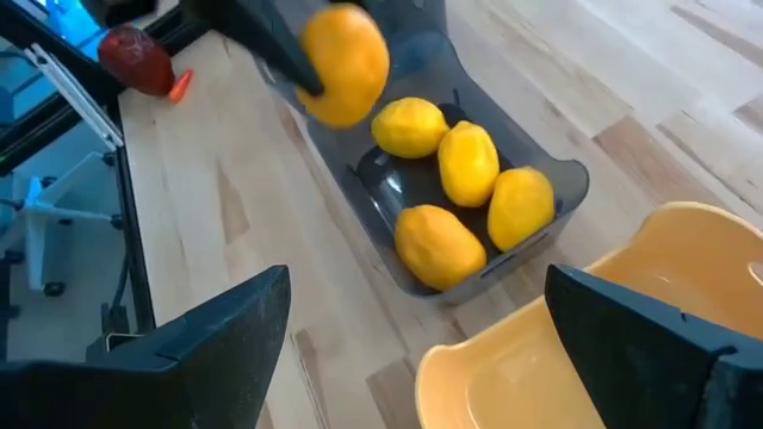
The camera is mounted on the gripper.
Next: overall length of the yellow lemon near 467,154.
It comes to about 0.071m.

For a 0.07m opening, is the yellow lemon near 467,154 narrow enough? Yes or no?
yes

